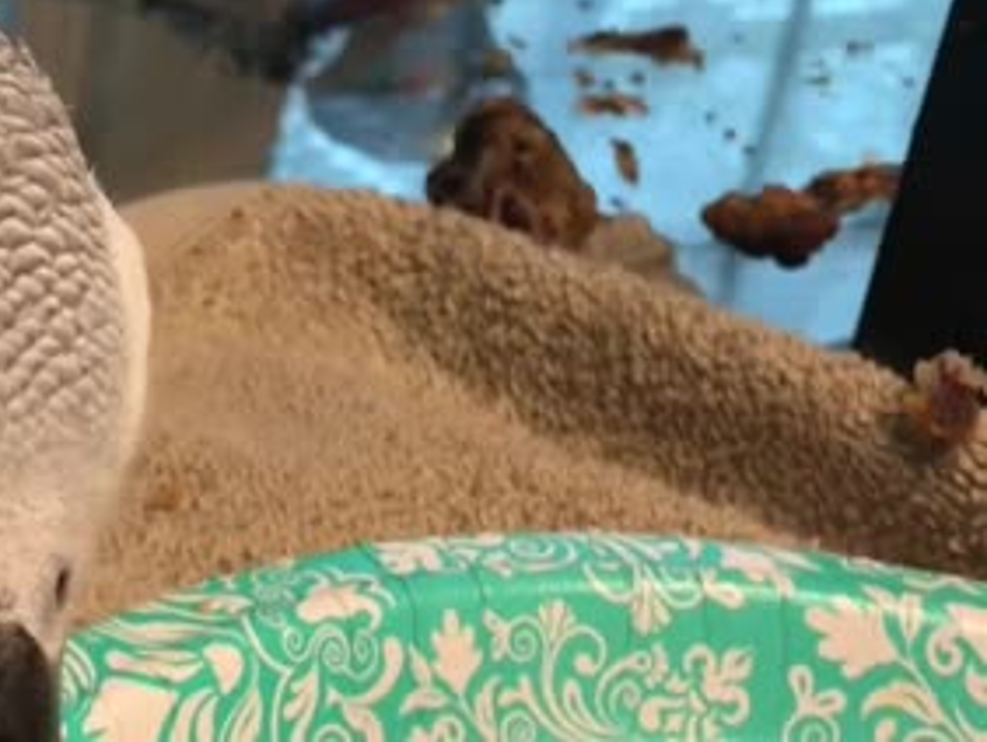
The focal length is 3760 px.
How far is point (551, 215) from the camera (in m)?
0.714
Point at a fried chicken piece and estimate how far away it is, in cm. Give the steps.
Position in the image: (516, 176)
Endpoints: (456, 138), (593, 229)
Size in the image = sqrt((593 - 456)^2 + (229 - 138)^2) = 164 px
Actual size ≈ 3.1 cm
Distance from the camera = focal length * actual size / size in the image = 3760 * 3.1 / 164 = 71.1 cm
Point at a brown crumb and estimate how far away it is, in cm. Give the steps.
Position in the image: (796, 211)
Endpoints: (715, 236), (897, 180)
Size in the image = sqrt((897 - 715)^2 + (236 - 180)^2) = 190 px
Actual size ≈ 3.8 cm
Distance from the camera = focal length * actual size / size in the image = 3760 * 3.8 / 190 = 75.2 cm
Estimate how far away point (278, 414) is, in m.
0.674
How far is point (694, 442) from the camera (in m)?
0.665
